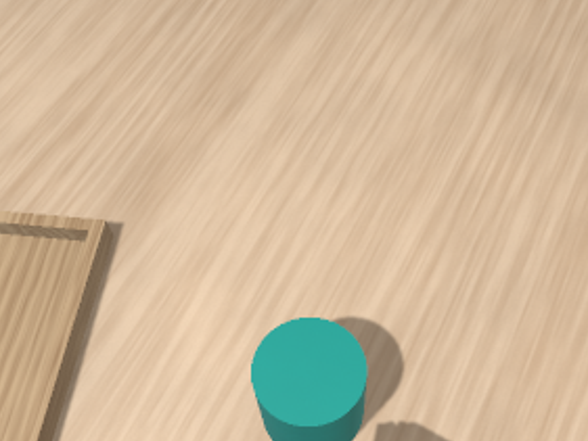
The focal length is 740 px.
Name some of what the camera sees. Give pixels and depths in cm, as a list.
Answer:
- cylinder [310, 387]: 21.9 cm

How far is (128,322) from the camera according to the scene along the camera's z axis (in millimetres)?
274

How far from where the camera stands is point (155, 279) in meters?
0.28

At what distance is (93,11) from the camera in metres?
0.36

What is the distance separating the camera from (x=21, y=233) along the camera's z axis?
0.29 metres

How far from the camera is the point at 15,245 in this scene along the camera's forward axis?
29.1 cm

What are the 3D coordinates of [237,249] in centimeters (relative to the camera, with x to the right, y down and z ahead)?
(-2.2, 1.2, 28.8)

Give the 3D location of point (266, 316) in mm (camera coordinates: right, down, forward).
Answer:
(-10, 35, 272)

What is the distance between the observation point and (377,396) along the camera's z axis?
253 millimetres

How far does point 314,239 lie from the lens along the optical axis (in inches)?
11.37

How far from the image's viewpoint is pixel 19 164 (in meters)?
0.32
